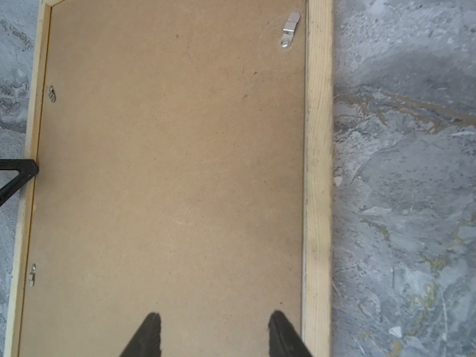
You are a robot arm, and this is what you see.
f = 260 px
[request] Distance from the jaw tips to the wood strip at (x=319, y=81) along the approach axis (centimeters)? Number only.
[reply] 11.5
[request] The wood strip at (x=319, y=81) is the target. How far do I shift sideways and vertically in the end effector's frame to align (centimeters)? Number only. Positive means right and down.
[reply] (7.1, -6.7)
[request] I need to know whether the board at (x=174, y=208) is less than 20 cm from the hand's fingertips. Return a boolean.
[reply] true
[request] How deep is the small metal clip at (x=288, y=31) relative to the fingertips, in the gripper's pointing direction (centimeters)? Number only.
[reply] 14.7
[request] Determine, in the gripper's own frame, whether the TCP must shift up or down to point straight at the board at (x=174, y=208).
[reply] down
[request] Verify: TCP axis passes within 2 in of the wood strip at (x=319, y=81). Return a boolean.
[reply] false
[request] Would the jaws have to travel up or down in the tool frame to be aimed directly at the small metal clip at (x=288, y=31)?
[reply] up
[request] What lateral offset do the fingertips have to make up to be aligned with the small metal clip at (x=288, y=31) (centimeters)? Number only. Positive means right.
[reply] 5.6
